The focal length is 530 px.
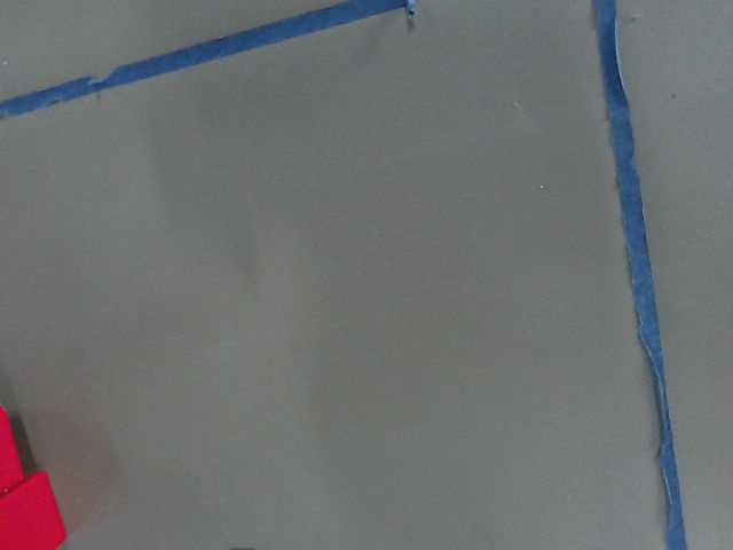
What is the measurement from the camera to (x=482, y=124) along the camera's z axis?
269mm

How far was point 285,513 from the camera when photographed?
322 millimetres

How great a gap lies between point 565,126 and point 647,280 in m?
0.088

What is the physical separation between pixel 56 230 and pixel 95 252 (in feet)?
0.093

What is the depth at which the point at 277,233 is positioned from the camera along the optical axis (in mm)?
296

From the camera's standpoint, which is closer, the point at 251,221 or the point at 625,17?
the point at 625,17

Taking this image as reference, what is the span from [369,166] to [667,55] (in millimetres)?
152

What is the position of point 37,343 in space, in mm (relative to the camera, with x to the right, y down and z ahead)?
(-210, 44, 335)

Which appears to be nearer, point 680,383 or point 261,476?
point 680,383

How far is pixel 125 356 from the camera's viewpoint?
12.80 inches

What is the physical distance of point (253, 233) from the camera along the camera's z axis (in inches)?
11.77

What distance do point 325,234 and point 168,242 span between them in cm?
9.4

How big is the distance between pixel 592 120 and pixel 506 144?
4.2 centimetres

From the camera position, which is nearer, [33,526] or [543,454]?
[543,454]

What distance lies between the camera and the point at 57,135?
31.1 cm

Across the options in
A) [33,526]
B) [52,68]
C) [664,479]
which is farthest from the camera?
[33,526]

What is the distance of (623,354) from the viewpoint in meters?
0.274

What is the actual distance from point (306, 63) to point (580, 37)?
5.41 inches

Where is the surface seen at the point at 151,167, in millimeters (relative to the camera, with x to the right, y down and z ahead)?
(-124, -60, 304)

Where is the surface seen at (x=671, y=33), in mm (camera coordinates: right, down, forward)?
(143, -113, 249)

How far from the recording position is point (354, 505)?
0.313 m

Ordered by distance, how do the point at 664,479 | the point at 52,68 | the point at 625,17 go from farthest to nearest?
the point at 52,68 → the point at 664,479 → the point at 625,17

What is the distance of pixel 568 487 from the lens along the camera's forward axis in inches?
11.39
